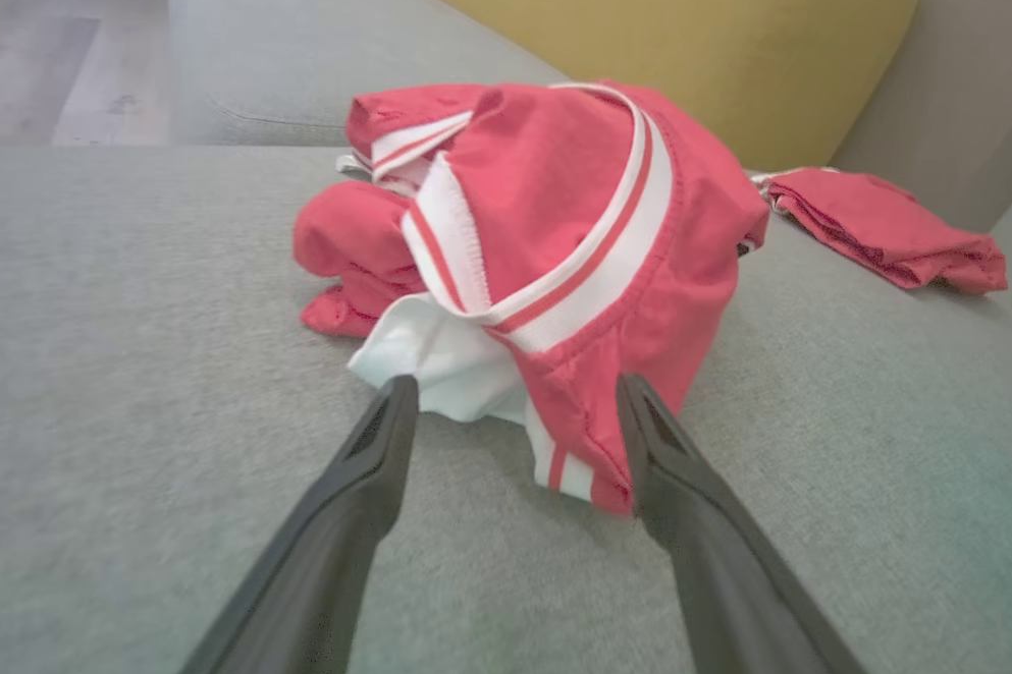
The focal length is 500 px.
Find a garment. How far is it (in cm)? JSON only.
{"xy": [864, 217], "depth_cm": 37.7}
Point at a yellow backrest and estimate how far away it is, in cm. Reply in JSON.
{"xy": [760, 39], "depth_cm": 59.0}
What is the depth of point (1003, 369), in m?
0.304
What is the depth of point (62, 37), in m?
1.396
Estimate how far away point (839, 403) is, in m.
0.219
